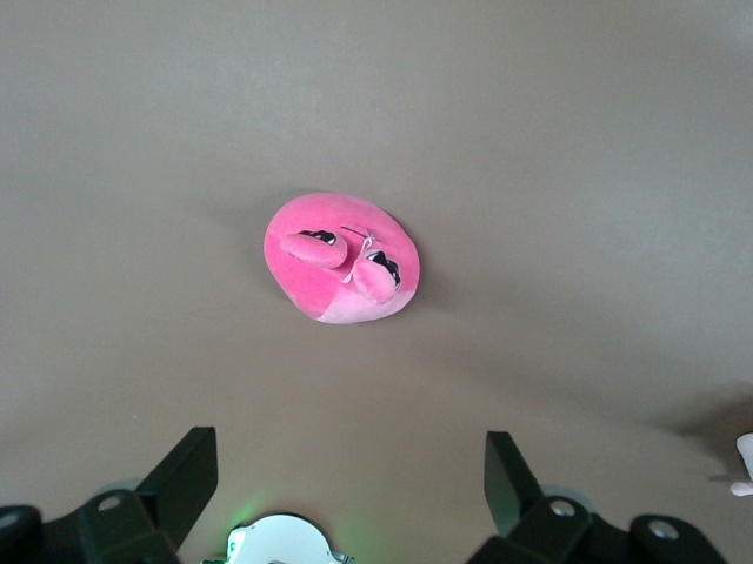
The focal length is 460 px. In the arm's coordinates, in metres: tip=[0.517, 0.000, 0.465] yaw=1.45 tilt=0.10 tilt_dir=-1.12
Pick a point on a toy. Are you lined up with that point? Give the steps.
Toy: at (340, 259)
Going straight down, the gripper lands at: (398, 296)
Gap right in the picture ~ -0.049 m
Gap up in the picture ~ 0.052 m
Picture right, in the arm's axes = (cos(yaw), sin(yaw)) = (cos(1.45), sin(1.45)) = (0.121, 0.993)
Picture up, in the arm's axes = (-sin(yaw), cos(yaw)) = (-0.993, 0.121)
Move = gap right * picture right + gap up * picture up = -0.049 * (0.121, 0.993) + 0.052 * (-0.993, 0.121) = (-0.058, -0.042) m
New position = tip + move = (0.517, 0.000) + (-0.058, -0.042) = (0.459, -0.042) m
Distance to move = sqrt((-0.058)**2 + (-0.042)**2) = 0.072 m
Lined up (within 0.02 m)? 0.072 >= 0.02, so no
